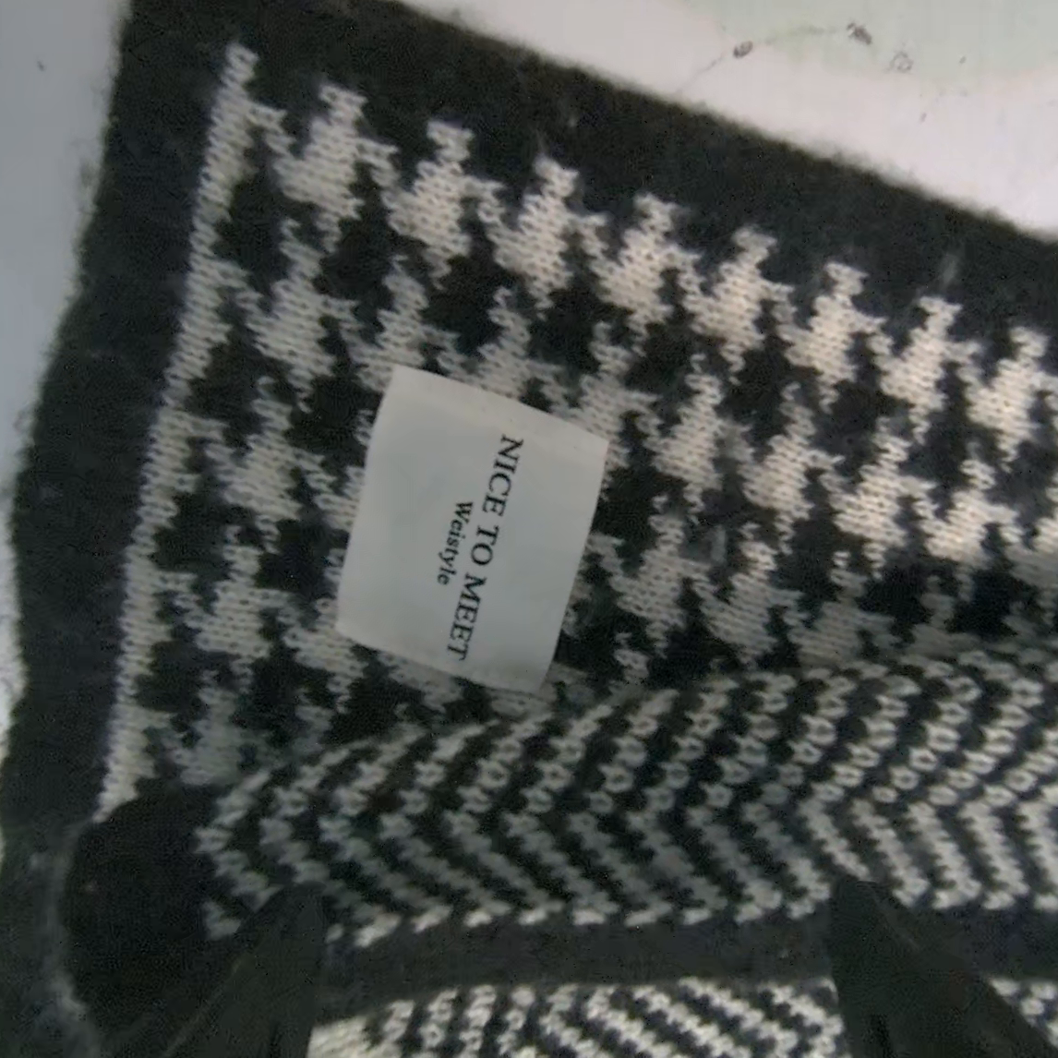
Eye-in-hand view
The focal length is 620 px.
The white label is approximately 0.042 m in width.
The white label appears at a camera distance of 0.115 m.
